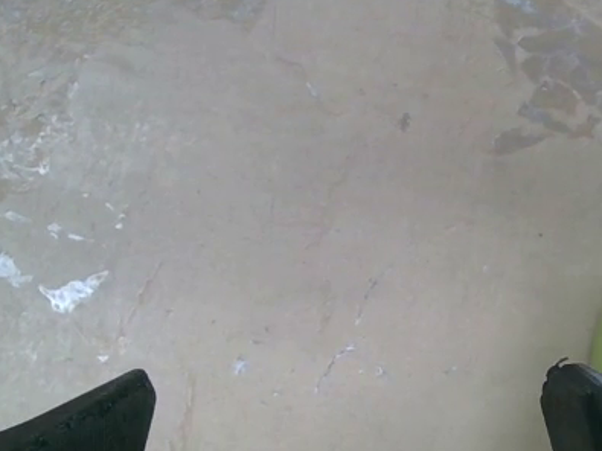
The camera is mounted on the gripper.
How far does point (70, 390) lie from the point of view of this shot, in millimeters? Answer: 319 millimeters
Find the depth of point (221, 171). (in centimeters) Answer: 34.8 centimeters
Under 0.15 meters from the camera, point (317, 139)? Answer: nope
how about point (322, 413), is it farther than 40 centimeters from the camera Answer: nope
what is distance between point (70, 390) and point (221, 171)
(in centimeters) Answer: 12.8 centimeters
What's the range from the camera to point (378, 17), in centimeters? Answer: 37.5 centimeters
